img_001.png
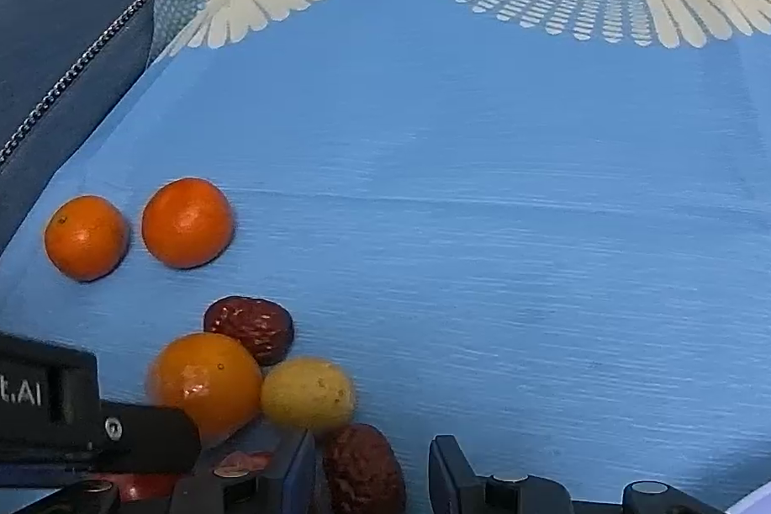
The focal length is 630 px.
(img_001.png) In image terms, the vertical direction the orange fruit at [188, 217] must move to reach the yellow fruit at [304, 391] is down.
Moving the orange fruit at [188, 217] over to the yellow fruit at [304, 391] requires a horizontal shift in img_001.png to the right.
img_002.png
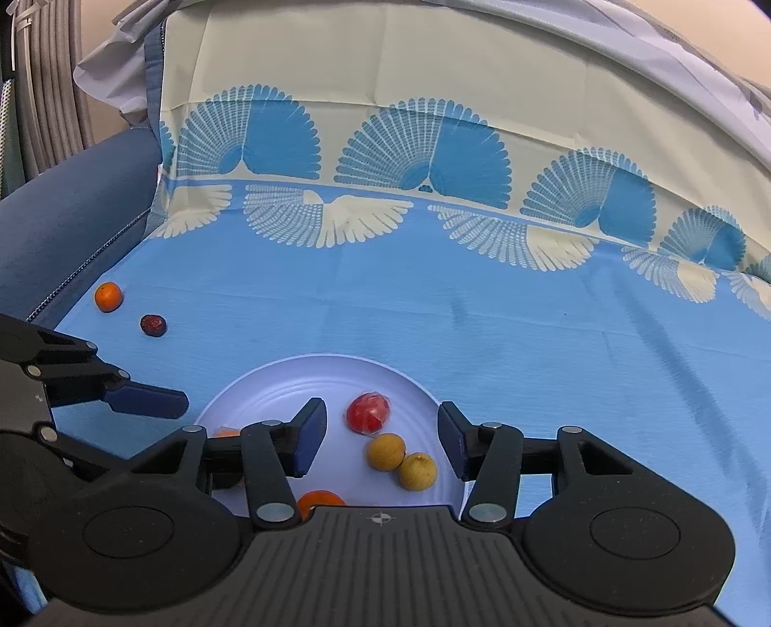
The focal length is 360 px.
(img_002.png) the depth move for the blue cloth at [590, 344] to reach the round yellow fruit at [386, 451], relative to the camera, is closer
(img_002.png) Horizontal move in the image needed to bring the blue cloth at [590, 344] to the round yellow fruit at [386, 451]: left.
